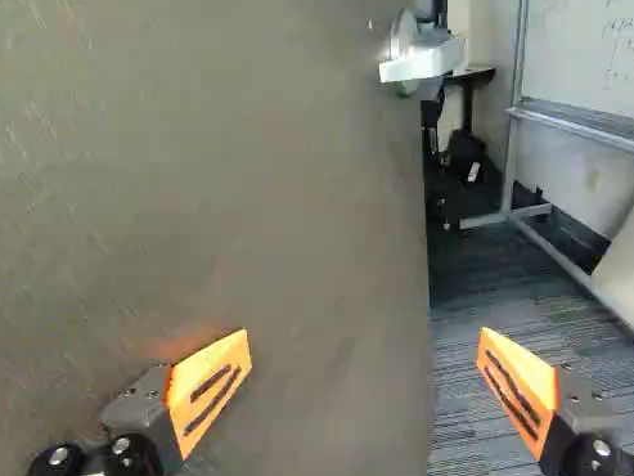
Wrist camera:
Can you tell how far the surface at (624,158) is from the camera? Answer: 114 cm
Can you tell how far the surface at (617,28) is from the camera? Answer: 83 cm
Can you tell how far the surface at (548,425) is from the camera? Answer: 10 cm
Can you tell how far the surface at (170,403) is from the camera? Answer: 12 cm
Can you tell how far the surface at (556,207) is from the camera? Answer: 164 cm
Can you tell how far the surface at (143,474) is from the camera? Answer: 10 cm
